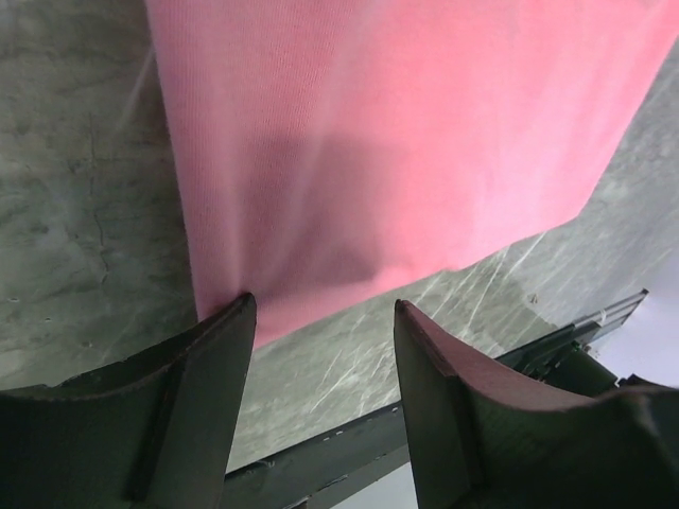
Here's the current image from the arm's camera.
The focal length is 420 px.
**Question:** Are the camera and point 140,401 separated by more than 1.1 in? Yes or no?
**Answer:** Yes

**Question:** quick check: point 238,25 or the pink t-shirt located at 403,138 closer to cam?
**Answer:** point 238,25

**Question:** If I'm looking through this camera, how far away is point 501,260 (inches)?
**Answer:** 10.3

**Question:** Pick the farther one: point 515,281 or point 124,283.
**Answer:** point 515,281

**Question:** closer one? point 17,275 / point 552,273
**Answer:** point 17,275

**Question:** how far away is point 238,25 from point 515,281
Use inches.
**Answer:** 10.3

